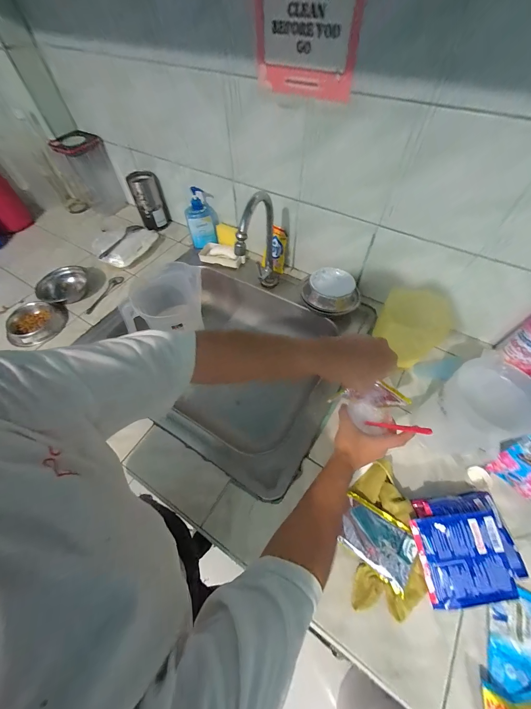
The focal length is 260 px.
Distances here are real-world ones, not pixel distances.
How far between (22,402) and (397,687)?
567 millimetres

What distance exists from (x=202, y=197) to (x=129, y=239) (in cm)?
26.0

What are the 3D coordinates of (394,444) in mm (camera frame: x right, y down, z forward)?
(200, 141, 410)

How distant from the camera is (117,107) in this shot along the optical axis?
82.3 centimetres

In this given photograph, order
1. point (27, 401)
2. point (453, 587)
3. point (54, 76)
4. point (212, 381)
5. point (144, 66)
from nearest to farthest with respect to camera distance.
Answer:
1. point (27, 401)
2. point (212, 381)
3. point (453, 587)
4. point (144, 66)
5. point (54, 76)

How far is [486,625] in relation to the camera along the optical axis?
38.0 cm

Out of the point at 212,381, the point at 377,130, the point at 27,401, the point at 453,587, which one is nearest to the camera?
the point at 27,401

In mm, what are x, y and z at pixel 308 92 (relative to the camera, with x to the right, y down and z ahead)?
(79, -478, 481)

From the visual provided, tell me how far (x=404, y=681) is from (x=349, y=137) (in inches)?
34.07

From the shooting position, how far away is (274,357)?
1.020 feet

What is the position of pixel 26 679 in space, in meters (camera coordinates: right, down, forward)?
(-0.125, 0.170, 0.138)

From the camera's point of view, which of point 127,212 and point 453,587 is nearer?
point 453,587

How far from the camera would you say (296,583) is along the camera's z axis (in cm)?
26.7

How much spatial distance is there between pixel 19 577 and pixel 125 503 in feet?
0.47

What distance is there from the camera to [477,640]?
372 mm

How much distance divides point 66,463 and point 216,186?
756 millimetres

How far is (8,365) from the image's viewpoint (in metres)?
0.20

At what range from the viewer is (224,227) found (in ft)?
2.72

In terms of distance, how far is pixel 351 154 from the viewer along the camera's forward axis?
52.1 cm

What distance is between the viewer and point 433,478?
49.1 cm

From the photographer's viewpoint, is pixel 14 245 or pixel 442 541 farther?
pixel 14 245

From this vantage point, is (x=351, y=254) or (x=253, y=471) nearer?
(x=253, y=471)

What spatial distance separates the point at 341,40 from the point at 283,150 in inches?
7.98
